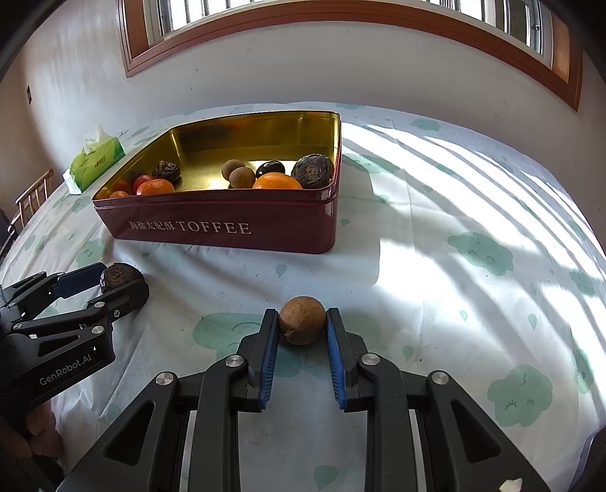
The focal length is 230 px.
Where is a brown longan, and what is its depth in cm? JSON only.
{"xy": [302, 320], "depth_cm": 10.7}
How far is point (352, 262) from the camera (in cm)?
15.5
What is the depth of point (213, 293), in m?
0.144
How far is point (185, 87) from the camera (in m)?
0.548
